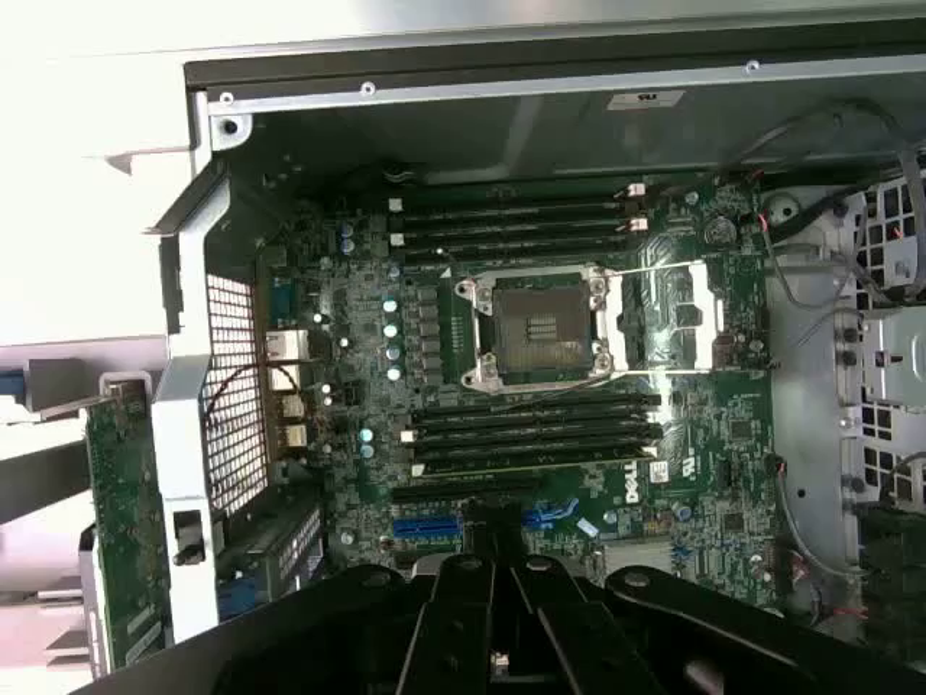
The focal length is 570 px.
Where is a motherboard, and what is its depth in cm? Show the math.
Location: (547, 346)
Edges: (276, 409), (769, 388)
Apparent size = sqrt((769 - 276)^2 + (409 - 388)^2) = 493 px
True size: about 30.3 cm
Distance from the camera = focal length * true size / apparent size = 570 * 30.3 / 493 = 35.0 cm
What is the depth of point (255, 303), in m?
0.316
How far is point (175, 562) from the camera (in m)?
0.202
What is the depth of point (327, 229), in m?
0.349
